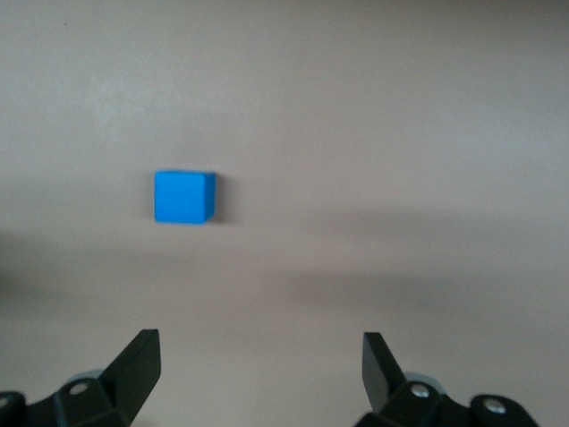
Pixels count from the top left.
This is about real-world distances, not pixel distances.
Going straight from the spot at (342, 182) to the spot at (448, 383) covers 0.28 m.
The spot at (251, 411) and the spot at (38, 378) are 0.26 m apart.
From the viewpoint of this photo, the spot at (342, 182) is 0.37 m away.
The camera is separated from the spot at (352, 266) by 0.39 m.
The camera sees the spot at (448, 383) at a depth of 0.41 m.
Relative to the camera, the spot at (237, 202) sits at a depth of 0.38 m.
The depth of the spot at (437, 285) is 0.39 m.
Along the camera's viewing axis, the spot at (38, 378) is 0.41 m out.
